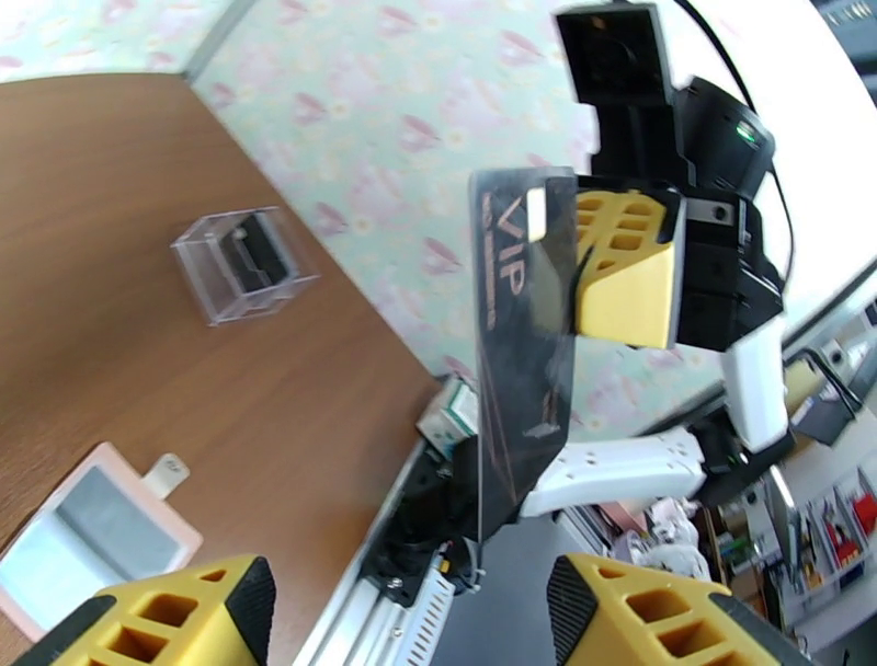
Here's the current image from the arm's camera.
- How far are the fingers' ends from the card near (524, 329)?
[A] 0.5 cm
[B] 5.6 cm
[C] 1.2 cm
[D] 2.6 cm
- B
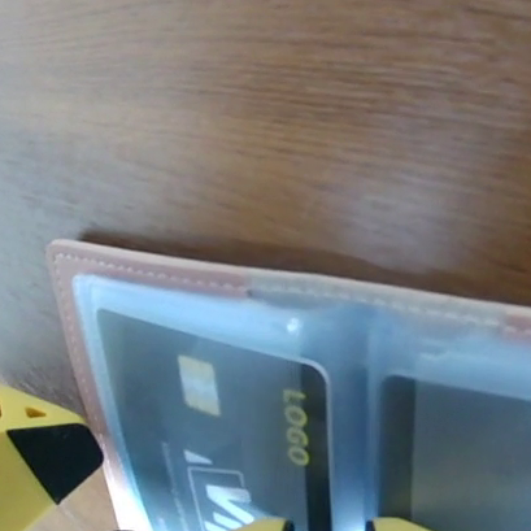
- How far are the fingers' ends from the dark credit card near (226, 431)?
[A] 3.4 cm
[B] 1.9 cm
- A
